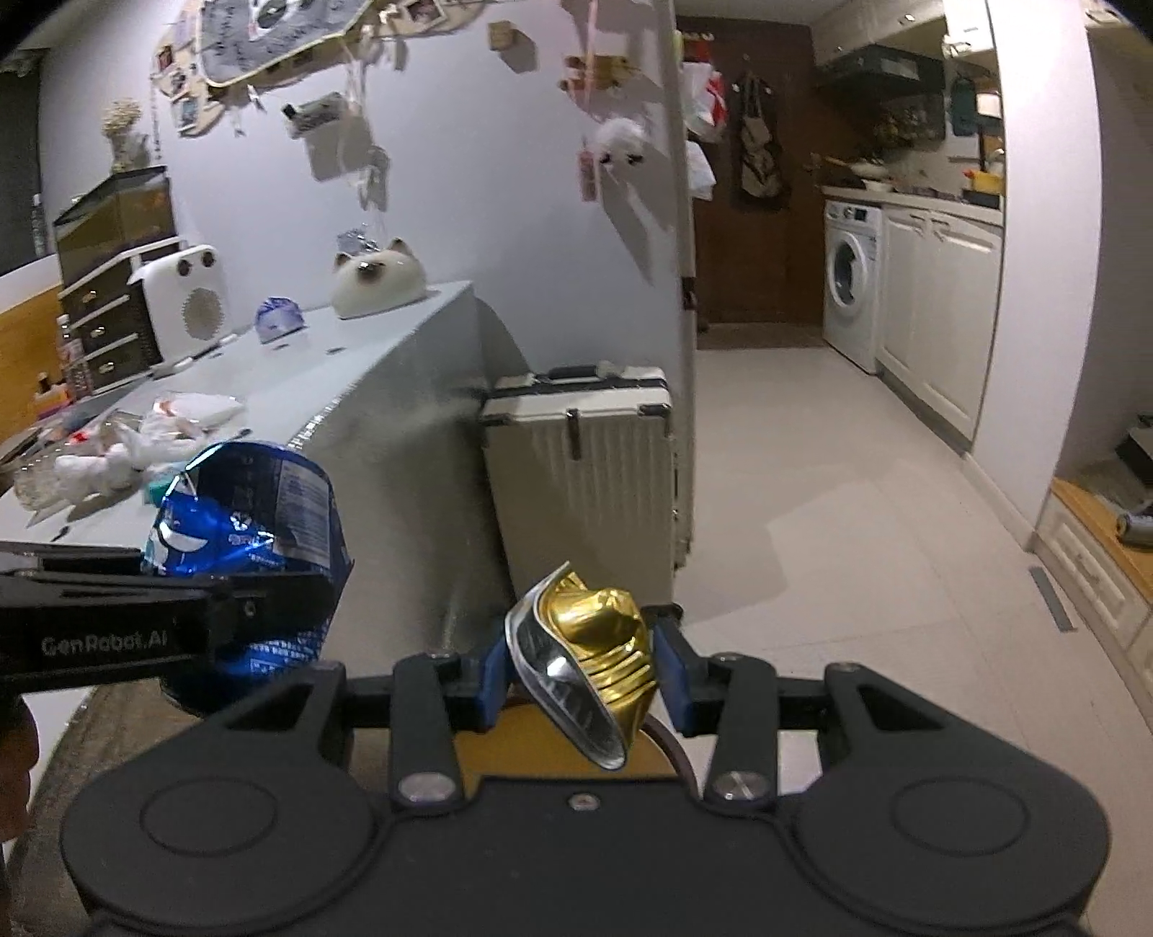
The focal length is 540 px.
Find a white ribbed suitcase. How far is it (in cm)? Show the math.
Location: (578, 444)
Endpoints: (491, 488), (675, 483)
Apparent size = sqrt((675 - 491)**2 + (488 - 483)**2) = 184 px
Physical size ~ 33.8 cm
Depth = focal length * physical size / apparent size = 540 * 33.8 / 184 = 99.2 cm
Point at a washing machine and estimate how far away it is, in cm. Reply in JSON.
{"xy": [855, 229], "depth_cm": 208.9}
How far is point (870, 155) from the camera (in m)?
2.314
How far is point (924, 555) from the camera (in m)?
1.249
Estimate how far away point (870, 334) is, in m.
2.187
